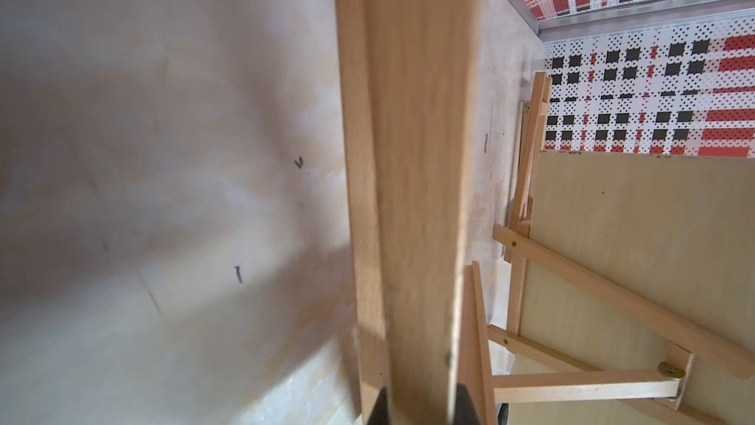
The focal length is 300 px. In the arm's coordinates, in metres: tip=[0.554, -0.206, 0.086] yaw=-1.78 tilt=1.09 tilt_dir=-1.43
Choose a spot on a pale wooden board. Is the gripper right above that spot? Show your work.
Pale wooden board: pixel (717, 236)
Where the gripper would land: (285, 349)
Gap right in the image ≈ 0.271 m
Gap up in the image ≈ 0.022 m
Image right, in the arm's axes = (cos(yaw), sin(yaw)) = (cos(-1.78), sin(-1.78)) = (-0.208, -0.978)
Image up, in the arm's axes = (-sin(yaw), cos(yaw)) = (0.978, -0.208)
Move = gap right · image right + gap up · image up = 0.271 · (-0.208, -0.978) + 0.022 · (0.978, -0.208) = (-0.035, -0.270) m
Goal = tip + move = (0.554, -0.206) + (-0.035, -0.270) = (0.519, -0.476) m
Distance to move = √((-0.035)² + (-0.270)²) = 0.272 m
Lined up (within 0.02 m)? 0.272 ≥ 0.02, so no
